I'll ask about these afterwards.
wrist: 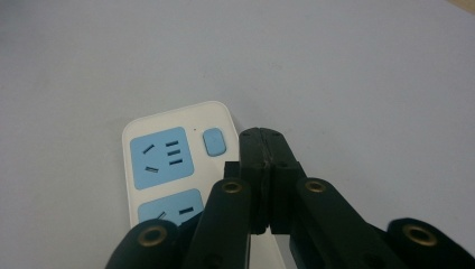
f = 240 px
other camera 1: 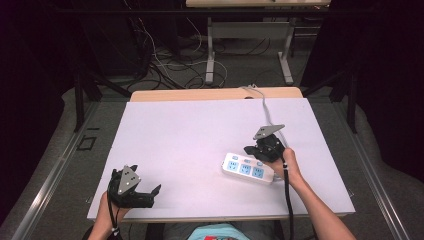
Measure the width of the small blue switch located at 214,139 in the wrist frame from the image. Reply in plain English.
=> Around 0.4 inches across.
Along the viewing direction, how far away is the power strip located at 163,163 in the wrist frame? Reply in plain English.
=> Close to 5.6 inches.
